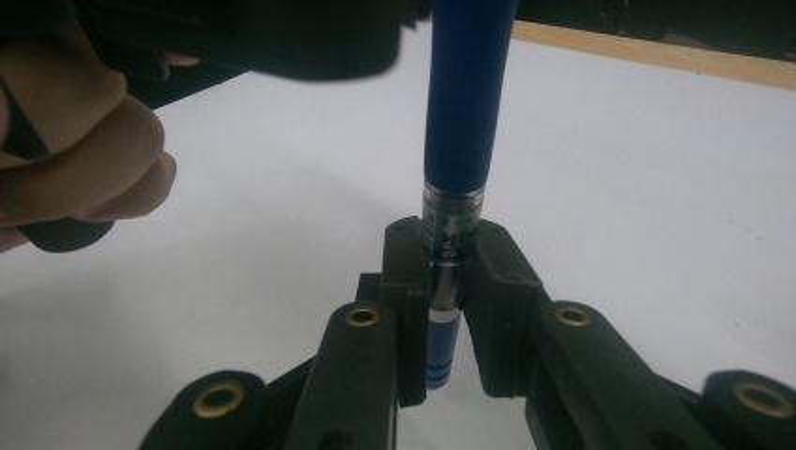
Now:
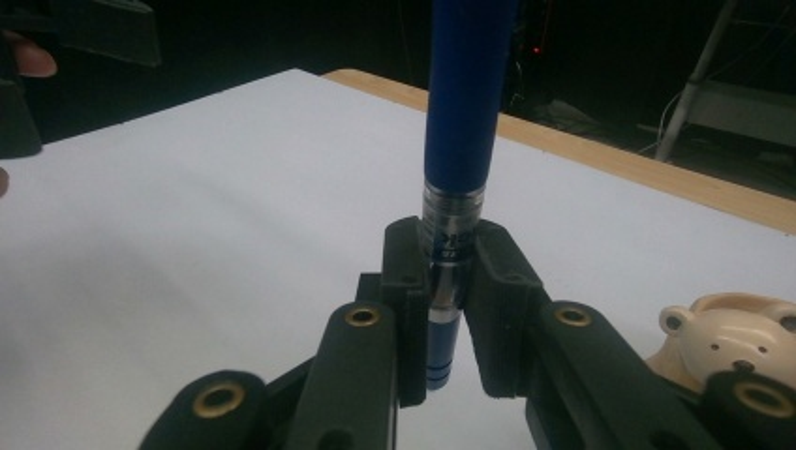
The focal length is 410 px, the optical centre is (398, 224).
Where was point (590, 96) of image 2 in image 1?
[719, 23]
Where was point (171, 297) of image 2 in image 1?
[281, 252]
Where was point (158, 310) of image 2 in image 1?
[269, 266]
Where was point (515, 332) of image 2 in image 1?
on the gripper
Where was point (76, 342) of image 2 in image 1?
[194, 297]
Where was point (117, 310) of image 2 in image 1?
[229, 266]
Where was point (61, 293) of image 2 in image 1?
[177, 249]
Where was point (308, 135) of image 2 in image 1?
[406, 80]
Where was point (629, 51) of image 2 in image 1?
out of view
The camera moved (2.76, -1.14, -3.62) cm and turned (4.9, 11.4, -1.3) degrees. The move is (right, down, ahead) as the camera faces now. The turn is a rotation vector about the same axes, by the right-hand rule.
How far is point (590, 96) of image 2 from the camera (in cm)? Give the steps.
Same point in image 1: (719, 23)
Lens distortion: small
Corrected for the turn = (719, 23) rotated by (-4.9, -11.4, 1.3) degrees = (599, 91)
Shift in x = 599 − 590 = 9 px, too small to triangulate
Estimated depth ≈ 178.9 cm
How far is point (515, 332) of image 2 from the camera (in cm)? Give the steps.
Same point in image 1: it moves with the camera, so can't triangulate
Estimated depth ≈ 6.9 cm
